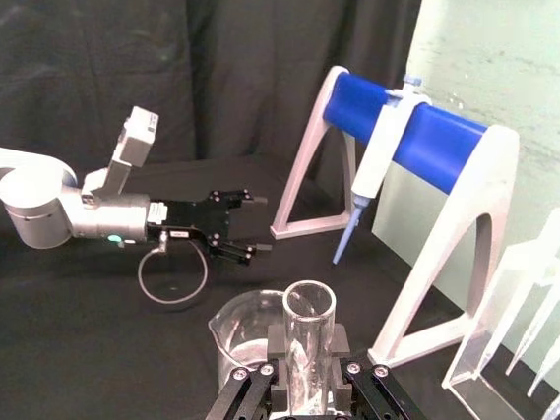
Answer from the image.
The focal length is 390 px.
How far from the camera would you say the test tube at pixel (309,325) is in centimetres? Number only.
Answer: 13.2
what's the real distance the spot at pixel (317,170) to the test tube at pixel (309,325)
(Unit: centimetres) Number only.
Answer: 88.3
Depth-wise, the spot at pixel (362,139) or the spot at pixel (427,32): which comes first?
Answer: spot at pixel (362,139)
